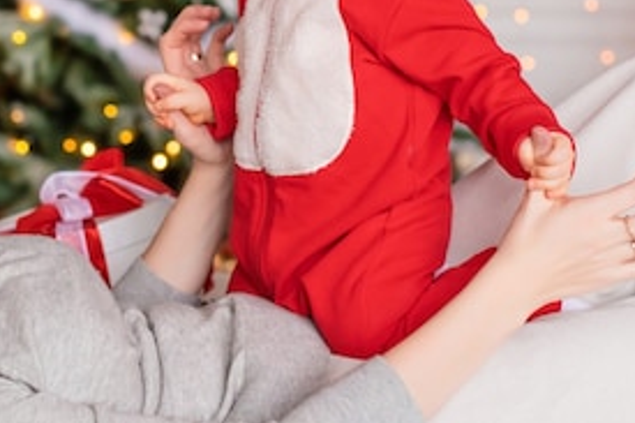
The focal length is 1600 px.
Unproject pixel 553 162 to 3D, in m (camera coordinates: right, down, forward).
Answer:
(0.22, -0.05, 1.49)

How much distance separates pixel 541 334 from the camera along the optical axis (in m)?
1.58

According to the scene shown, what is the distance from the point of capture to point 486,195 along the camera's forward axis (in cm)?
188

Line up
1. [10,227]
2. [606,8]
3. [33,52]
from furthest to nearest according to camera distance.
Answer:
[606,8] → [33,52] → [10,227]

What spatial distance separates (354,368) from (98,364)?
26cm

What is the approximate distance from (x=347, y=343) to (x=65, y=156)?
96.3 inches

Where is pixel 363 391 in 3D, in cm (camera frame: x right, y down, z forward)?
(4, 16, 146)

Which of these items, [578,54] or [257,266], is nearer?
[257,266]

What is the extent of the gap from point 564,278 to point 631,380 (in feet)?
0.39

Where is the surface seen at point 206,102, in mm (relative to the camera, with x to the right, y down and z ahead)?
(-130, -127, 1867)

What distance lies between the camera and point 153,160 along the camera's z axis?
3.97 meters

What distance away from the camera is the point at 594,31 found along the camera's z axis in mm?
5424

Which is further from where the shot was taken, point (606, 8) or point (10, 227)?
point (606, 8)

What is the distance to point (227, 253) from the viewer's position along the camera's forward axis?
385 centimetres

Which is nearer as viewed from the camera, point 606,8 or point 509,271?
point 509,271

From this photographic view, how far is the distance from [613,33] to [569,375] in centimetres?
403

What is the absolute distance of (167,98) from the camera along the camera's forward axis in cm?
185

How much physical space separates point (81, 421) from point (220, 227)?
1.76 feet

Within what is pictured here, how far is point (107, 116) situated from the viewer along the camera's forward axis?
3957mm

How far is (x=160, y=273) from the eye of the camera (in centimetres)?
185

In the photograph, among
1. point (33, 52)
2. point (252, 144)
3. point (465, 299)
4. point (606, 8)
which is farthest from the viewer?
point (606, 8)

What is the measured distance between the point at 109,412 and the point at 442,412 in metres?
0.32

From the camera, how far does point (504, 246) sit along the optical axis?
59.5 inches
